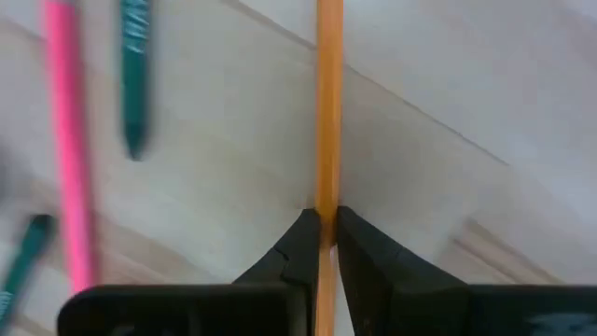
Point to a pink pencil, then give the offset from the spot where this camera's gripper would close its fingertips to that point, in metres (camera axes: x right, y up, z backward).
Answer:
(68,140), offset (-0.082, 0.028, 0.016)

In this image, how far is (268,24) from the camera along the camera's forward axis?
3.18 inches

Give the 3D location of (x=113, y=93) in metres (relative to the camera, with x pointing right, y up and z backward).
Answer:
(-0.055, 0.023, -0.088)

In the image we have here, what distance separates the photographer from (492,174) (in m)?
0.089

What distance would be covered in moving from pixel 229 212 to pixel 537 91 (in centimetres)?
9.5

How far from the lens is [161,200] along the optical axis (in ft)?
0.320

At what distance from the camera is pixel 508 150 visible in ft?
0.285

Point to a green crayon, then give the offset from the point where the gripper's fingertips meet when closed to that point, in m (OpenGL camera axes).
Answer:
[135,76], offset (-0.057, 0.045, 0.024)

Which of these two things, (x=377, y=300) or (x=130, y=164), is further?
(x=130, y=164)

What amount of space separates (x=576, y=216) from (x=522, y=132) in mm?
33

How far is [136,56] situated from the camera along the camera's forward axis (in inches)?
3.30

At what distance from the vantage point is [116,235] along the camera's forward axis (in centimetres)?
10.2

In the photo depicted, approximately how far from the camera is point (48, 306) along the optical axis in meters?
0.113

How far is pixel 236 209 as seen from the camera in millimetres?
97

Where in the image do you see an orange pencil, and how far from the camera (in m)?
(327, 111), 0.087 m

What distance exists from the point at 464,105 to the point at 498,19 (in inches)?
0.89

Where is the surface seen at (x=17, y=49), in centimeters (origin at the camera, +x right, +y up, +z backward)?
(-8.1, 3.5, -8.6)

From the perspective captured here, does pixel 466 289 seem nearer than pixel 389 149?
Yes

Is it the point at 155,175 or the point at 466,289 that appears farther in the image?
the point at 155,175

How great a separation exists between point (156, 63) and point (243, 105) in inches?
1.07
